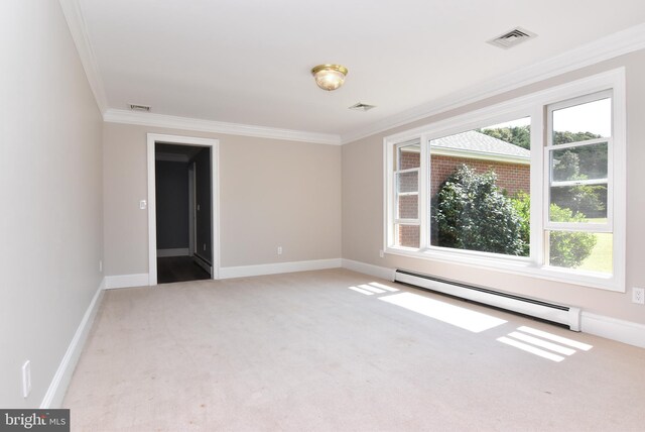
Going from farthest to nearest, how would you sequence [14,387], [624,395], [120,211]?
1. [120,211]
2. [624,395]
3. [14,387]

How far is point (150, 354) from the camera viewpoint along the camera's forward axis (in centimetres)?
271

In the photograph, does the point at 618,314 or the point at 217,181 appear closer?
the point at 618,314

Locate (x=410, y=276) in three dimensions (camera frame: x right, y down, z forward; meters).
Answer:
(1.23, 0.84, 4.98)

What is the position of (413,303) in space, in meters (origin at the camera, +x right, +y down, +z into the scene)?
(1.06, 1.01, 4.14)

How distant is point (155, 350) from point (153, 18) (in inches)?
98.3

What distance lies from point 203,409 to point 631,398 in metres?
2.45

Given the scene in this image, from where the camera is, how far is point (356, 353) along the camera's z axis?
272cm

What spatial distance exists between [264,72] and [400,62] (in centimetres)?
134

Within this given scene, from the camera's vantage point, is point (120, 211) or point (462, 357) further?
point (120, 211)

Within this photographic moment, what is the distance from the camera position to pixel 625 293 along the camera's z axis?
2.90 metres

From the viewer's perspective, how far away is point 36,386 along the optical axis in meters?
1.67

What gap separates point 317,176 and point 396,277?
235 centimetres

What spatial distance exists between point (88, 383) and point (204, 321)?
1.29m

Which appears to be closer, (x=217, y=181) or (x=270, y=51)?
(x=270, y=51)

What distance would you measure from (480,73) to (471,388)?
2972 mm

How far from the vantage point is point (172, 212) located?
28.8 ft

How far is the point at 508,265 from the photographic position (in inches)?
150

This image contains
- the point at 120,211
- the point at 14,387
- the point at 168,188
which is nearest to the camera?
the point at 14,387

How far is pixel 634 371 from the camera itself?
2391 millimetres

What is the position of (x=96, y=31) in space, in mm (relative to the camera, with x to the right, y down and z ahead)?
(-1765, -1435, 2783)

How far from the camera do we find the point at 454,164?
470 centimetres

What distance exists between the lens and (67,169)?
243 centimetres
